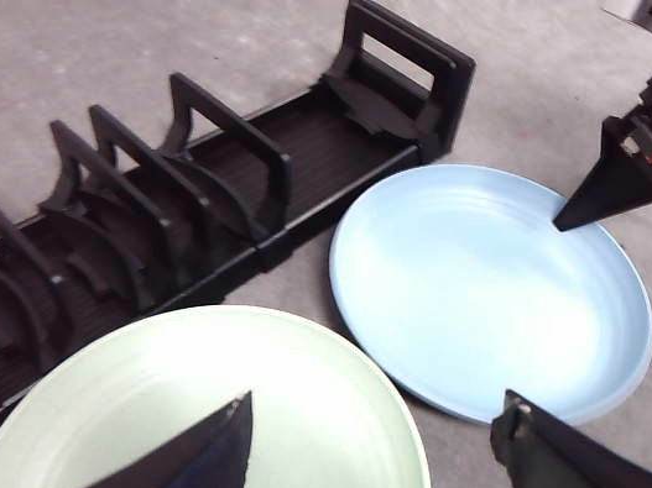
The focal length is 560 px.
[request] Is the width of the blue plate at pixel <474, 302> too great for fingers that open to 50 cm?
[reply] no
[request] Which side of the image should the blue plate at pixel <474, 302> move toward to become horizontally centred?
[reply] left
